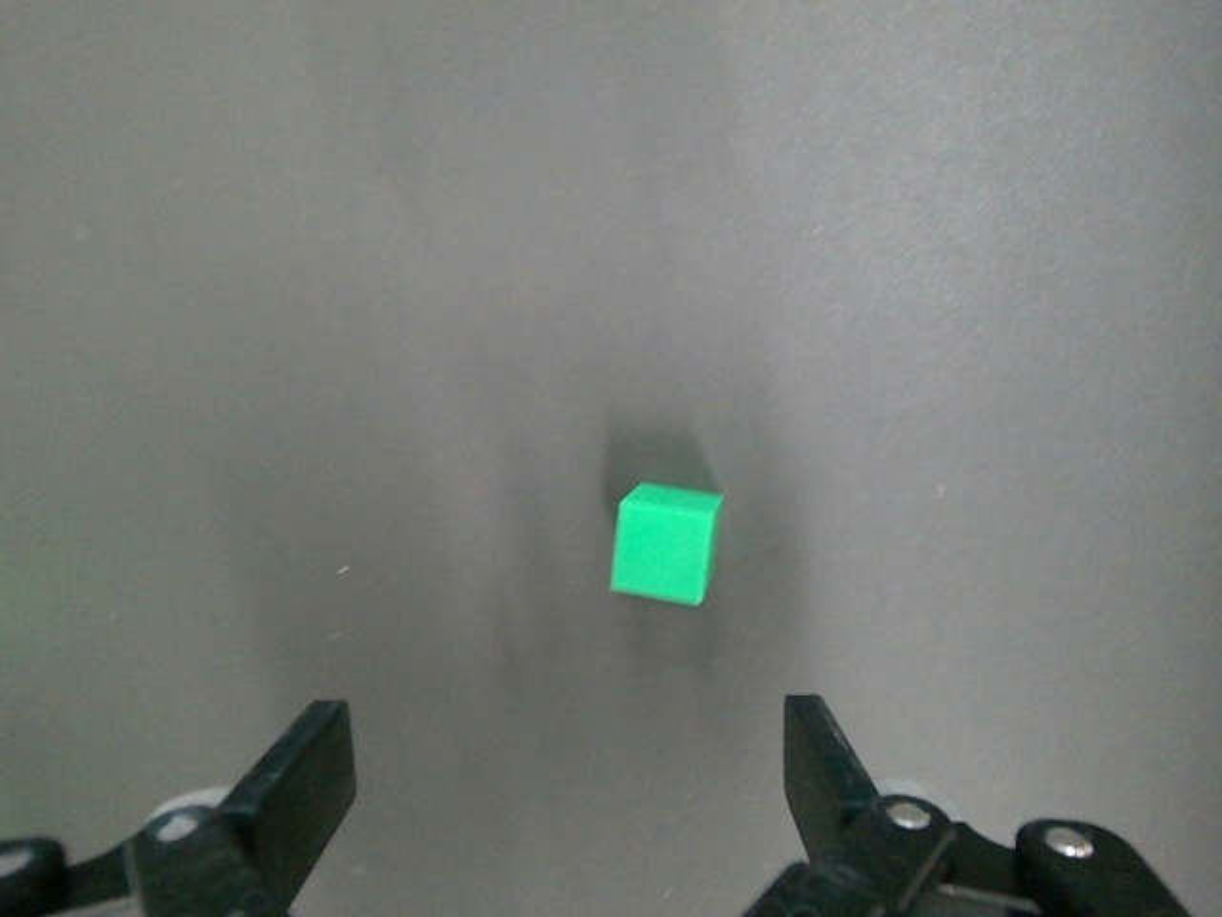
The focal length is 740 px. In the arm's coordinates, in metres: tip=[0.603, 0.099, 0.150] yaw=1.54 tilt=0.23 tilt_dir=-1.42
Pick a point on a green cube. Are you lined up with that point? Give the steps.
Green cube: at (669, 524)
Spot straight below the gripper: (662, 589)
Gap right in the image ≈ 0.003 m
Gap up in the image ≈ 0.025 m
Image right, in the arm's axes = (cos(yaw), sin(yaw)) = (cos(1.54), sin(1.54)) = (0.031, 1.000)
Image up, in the arm's axes = (-sin(yaw), cos(yaw)) = (-1.000, 0.031)
Move = gap right × image right + gap up × image up = 0.003 × (0.031, 1.000) + 0.025 × (-1.000, 0.031) = (-0.025, 0.004) m
Target = tip + move = (0.603, 0.099) + (-0.025, 0.004) = (0.578, 0.103) m
Length of the move = √((-0.025)² + 0.004²) = 0.025 m
Lined up (within 0.02 m)? 0.025 ≥ 0.02, so no
